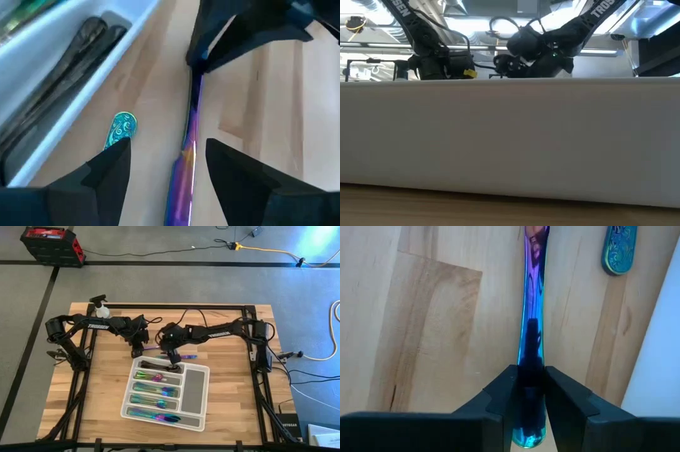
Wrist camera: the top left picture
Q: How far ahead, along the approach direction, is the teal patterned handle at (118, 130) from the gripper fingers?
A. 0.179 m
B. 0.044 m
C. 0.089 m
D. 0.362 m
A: B.
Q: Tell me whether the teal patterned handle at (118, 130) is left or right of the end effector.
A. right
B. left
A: B.
